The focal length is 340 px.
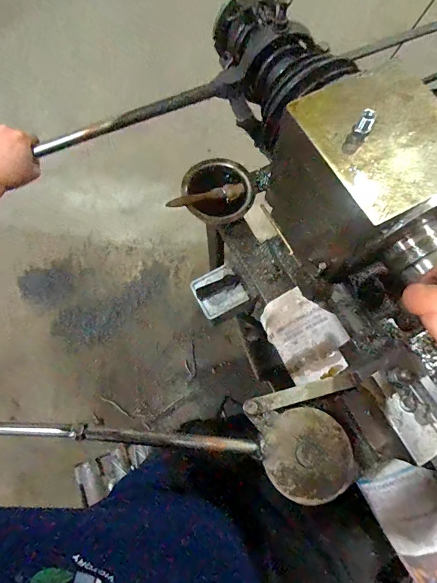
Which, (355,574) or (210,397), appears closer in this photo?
(355,574)

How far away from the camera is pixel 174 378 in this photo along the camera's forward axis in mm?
1278

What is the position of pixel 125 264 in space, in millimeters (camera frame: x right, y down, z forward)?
(-385, -113, 1422)

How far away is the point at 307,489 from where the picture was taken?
0.380 meters

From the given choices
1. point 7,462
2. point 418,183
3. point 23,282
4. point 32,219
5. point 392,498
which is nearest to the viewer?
point 418,183

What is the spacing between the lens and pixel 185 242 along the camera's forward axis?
1459mm

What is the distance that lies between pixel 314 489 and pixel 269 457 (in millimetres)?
59

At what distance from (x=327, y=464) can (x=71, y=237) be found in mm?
1169

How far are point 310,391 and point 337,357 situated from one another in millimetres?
176

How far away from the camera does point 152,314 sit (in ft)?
4.489

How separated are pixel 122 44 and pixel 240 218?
0.474 metres

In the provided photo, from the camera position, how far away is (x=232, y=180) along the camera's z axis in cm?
64.9

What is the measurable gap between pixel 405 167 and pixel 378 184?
0.038 metres

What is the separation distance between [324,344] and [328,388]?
17.5 centimetres

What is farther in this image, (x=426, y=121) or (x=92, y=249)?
(x=92, y=249)

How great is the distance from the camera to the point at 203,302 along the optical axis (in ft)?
2.191

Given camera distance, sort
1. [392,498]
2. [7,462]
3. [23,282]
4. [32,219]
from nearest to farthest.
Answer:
[392,498] → [7,462] → [32,219] → [23,282]

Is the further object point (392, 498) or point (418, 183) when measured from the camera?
point (392, 498)

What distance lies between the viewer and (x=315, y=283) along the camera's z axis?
50.6 cm

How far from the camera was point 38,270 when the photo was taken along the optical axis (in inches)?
48.86

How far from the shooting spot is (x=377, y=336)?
1.505 feet

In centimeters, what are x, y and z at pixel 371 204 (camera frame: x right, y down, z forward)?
(15.5, -8.8, 34.7)

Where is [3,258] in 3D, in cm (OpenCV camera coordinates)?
(-70.6, -10.8, 112.3)
